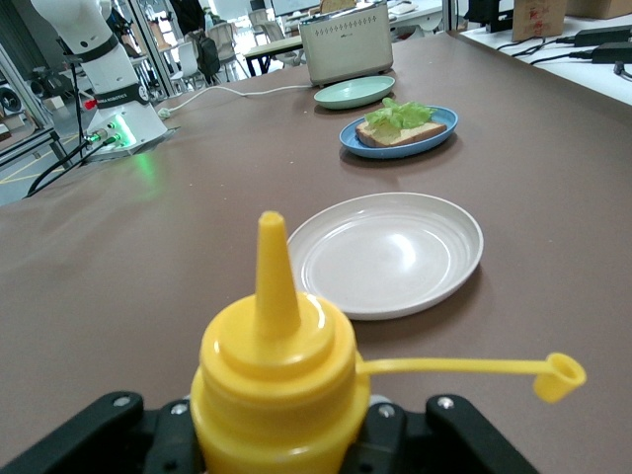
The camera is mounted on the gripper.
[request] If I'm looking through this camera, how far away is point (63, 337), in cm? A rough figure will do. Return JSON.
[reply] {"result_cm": 41}
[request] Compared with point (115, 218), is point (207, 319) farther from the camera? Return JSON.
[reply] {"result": false}
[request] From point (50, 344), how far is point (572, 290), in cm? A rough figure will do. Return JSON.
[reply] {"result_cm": 50}
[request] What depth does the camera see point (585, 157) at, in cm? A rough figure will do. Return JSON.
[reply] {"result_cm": 48}
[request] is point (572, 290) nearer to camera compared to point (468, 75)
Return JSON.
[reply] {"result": true}
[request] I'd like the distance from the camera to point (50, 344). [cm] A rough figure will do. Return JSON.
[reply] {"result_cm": 40}
